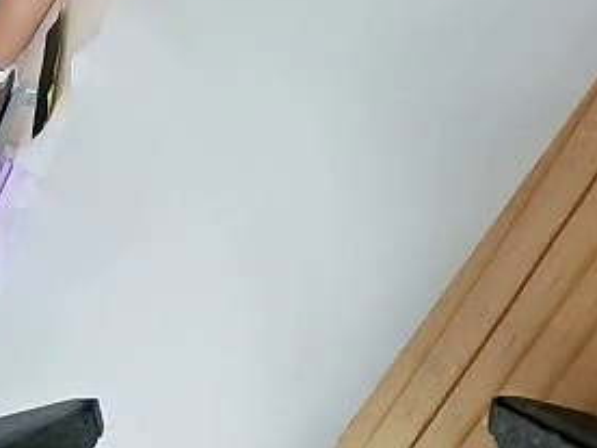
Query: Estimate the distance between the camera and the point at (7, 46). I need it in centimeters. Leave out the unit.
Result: 91.5
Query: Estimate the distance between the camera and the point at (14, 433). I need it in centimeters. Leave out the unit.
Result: 7.5
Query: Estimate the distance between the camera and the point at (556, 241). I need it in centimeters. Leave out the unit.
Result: 10.8
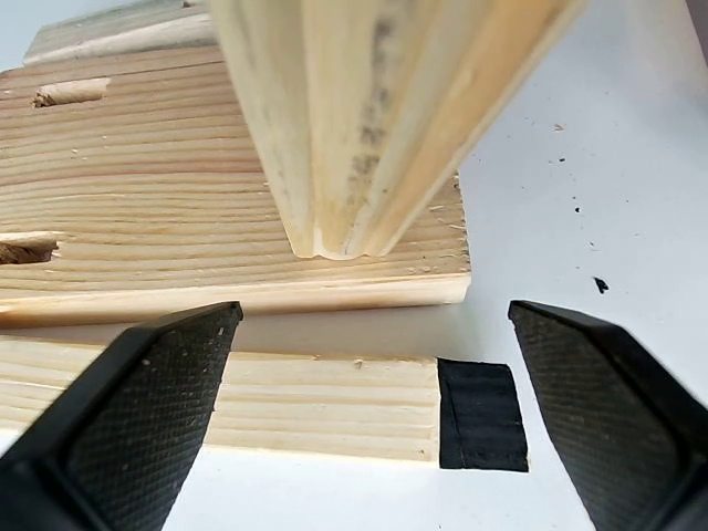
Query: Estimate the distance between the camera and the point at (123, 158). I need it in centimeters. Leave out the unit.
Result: 15.3
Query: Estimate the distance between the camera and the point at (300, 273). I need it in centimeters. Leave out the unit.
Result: 12.9
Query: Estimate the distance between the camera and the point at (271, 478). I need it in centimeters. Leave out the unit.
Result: 12.5
